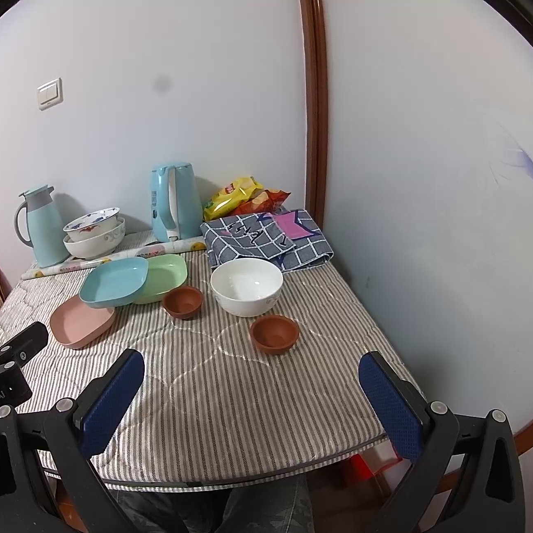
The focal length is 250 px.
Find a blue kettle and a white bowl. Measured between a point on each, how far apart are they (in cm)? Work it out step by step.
Blue kettle: at (177, 215), depth ≈ 59.4 cm
White bowl: at (245, 285), depth ≈ 46.3 cm
Gap in the image plane ≈ 24.5 cm
Depth gap = 59.4 - 46.3 = 13.1 cm
Distance = √(gap in the image plane² + depth gap²) = √(24.5² + 13.1²) = 27.8 cm
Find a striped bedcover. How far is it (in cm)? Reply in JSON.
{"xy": [220, 413], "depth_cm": 29.1}
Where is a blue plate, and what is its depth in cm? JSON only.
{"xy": [113, 283], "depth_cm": 45.8}
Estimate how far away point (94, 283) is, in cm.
44.6
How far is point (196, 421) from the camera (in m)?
0.281
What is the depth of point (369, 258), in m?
0.595
